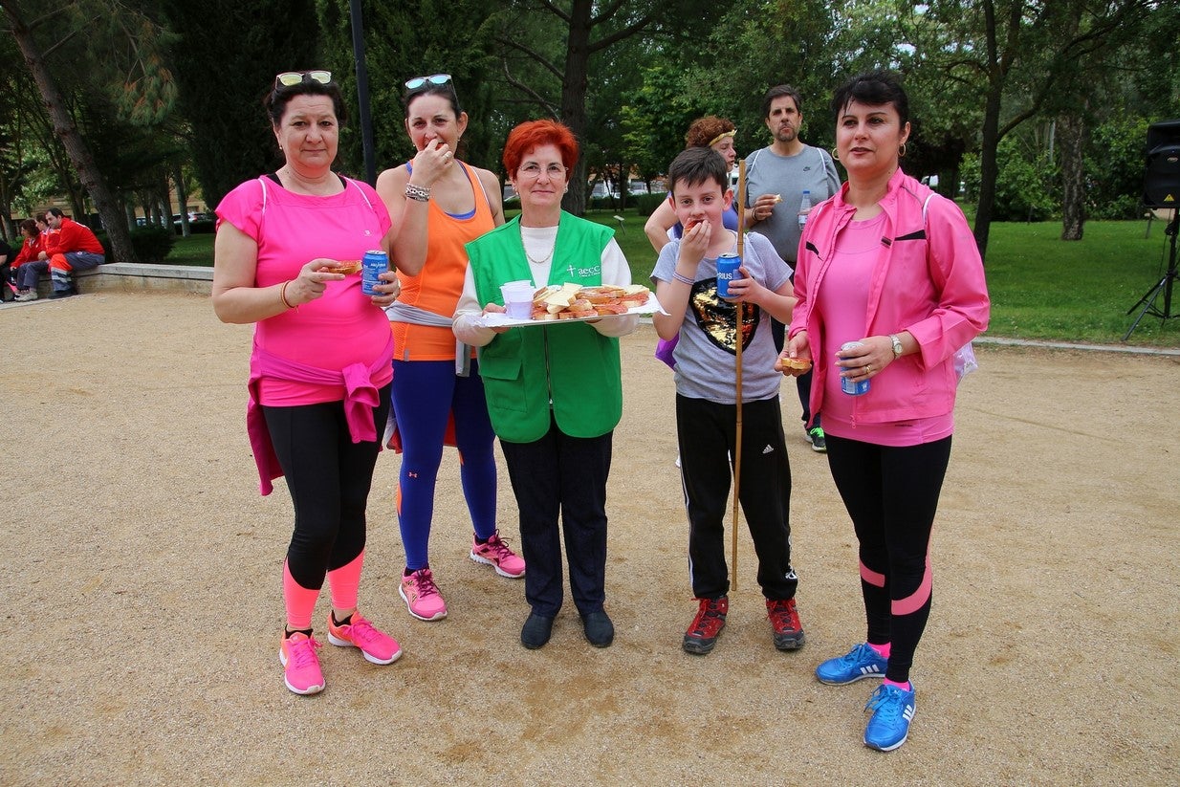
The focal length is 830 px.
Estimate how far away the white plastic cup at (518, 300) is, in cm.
277.0
